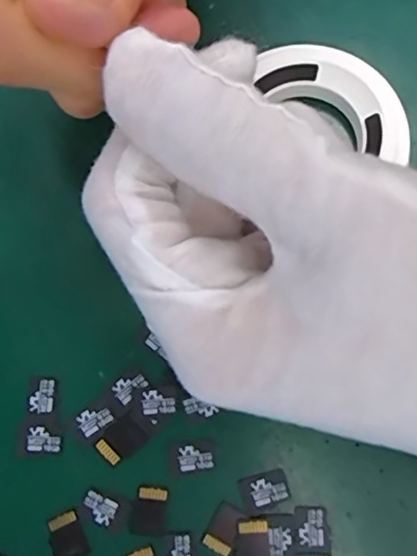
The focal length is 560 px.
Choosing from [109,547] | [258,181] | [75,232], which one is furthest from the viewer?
[75,232]

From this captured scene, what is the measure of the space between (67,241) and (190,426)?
0.076 meters

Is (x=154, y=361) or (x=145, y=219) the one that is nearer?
(x=145, y=219)

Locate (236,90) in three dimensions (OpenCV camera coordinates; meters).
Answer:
(0.005, -0.037, 0.109)

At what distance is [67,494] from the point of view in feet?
0.582

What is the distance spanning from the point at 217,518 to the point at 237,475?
15 mm

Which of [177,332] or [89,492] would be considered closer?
[177,332]

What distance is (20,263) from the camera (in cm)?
19.4

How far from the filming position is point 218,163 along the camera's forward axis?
0.108 metres

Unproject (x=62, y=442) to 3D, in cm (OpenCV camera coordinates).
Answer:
(-4.7, 5.3, 18.0)

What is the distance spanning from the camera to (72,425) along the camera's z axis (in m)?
0.181

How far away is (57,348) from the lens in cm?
18.7

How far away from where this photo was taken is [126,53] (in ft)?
0.349

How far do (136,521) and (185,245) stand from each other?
10.0cm

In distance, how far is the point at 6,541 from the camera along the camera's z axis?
0.175m

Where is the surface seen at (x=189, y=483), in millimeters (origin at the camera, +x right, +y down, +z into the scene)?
(-6, 65, 176)

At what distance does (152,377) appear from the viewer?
183 millimetres

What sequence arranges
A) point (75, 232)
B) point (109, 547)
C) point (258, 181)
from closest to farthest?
point (258, 181) < point (109, 547) < point (75, 232)

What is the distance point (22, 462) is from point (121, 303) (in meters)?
0.060

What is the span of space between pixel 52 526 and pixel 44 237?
9.5 cm

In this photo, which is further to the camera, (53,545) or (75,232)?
(75,232)

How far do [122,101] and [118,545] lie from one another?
0.441 feet

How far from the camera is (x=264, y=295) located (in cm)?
11.6
